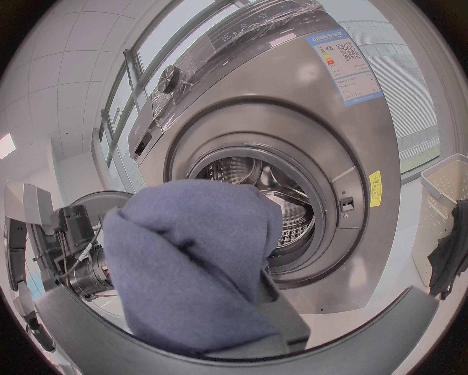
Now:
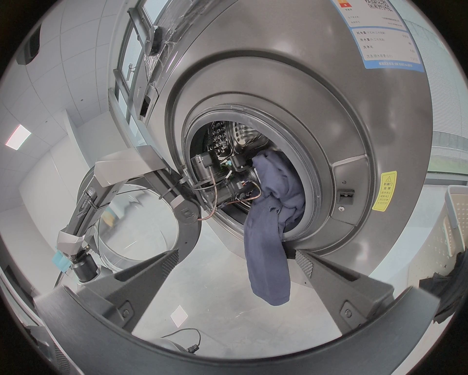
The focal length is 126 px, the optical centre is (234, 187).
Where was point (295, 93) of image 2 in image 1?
[297, 130]
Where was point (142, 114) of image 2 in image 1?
[137, 152]
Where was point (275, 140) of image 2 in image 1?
[283, 169]
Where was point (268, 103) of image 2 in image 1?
[276, 139]
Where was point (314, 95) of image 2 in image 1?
[311, 129]
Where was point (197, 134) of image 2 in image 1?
[201, 171]
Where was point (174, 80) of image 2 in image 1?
[184, 120]
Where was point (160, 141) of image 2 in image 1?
[153, 181]
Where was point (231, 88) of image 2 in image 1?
[243, 128]
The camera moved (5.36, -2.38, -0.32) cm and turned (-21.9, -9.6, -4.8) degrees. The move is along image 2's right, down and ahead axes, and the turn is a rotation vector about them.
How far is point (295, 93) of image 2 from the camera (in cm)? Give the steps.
Same point in image 1: (297, 130)
Lens distortion: too large to triangulate
Depth: about 9.8 cm
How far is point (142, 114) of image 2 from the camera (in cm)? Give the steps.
Same point in image 1: (137, 152)
Lens distortion: too large to triangulate
Depth: about 30.1 cm
